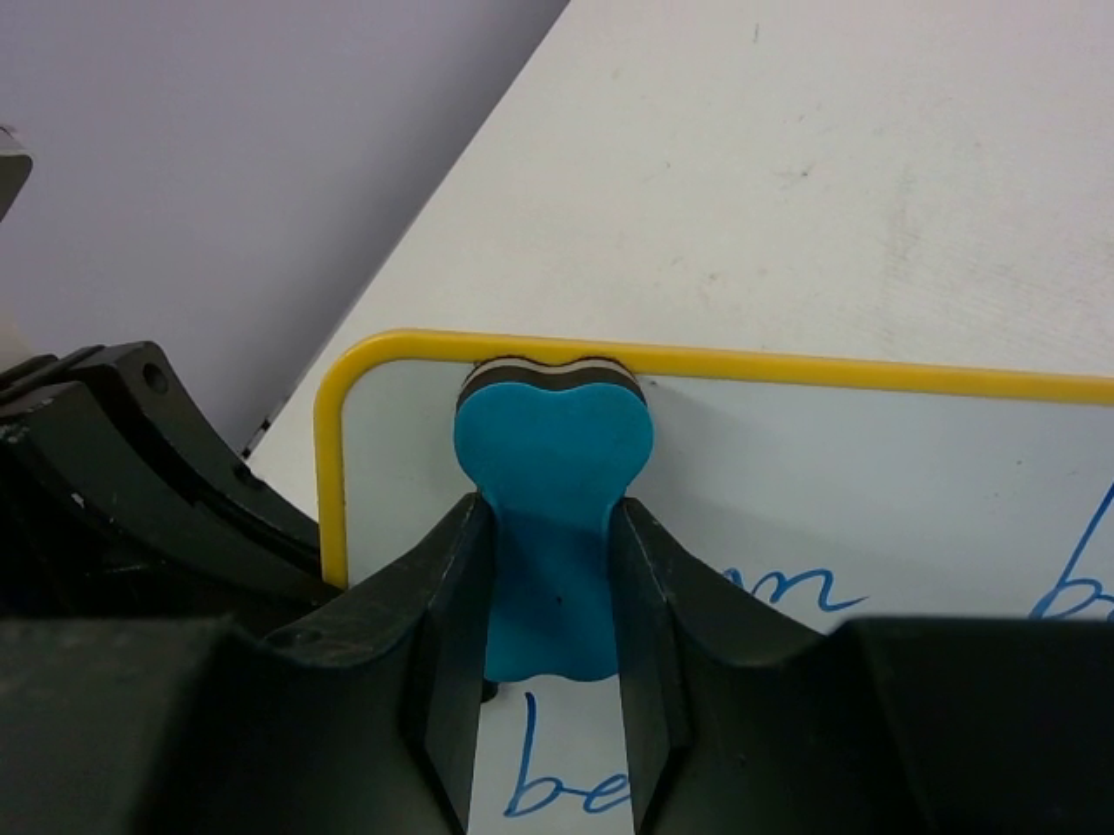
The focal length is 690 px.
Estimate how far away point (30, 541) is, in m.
0.130
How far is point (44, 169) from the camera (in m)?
0.446
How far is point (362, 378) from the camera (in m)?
0.154
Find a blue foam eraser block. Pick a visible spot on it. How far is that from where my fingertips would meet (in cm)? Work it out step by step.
Where the fingertips would meet: pixel (539, 501), depth ≈ 14.9 cm
Blue foam eraser block: pixel (554, 458), depth ≈ 13.6 cm
Ahead = object depth - fingertip depth = 13.6 - 14.9 = -1.3 cm
Right of the fingertips ≈ 0.3 cm
Down from the fingertips ≈ -1.0 cm
Straight-line distance = √(ahead² + right² + down²) = √((-1.3)² + 0.3² + (-1.0)²) = 1.7 cm
